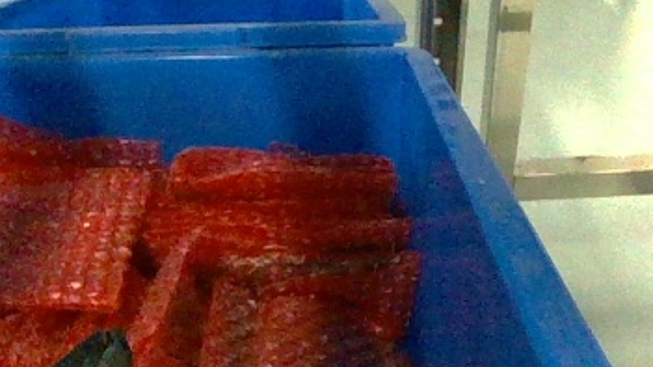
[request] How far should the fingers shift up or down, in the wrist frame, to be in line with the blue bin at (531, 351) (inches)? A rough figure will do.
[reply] Down by 3 in
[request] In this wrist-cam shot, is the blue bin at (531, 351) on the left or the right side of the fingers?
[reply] Right
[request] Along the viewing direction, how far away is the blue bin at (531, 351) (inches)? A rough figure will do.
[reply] 8 in
